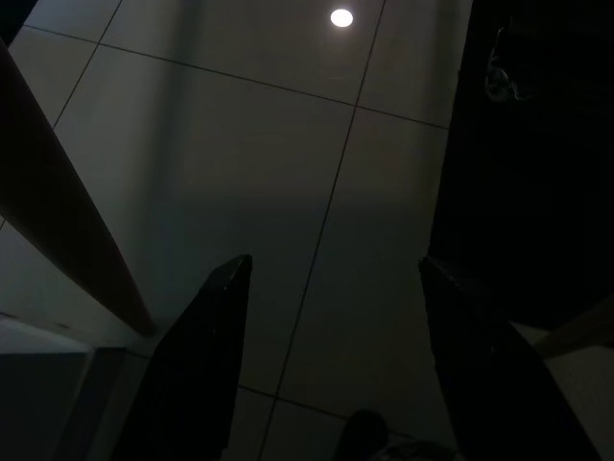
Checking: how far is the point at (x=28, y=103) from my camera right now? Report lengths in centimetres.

~19.6 cm

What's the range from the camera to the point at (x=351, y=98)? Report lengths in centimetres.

~87.7 cm

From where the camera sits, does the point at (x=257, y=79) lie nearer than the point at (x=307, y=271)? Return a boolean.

false

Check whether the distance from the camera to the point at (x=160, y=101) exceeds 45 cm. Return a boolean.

true

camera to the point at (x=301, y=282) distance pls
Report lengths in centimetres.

~75.1 cm

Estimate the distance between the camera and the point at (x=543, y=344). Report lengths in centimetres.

~65.6 cm

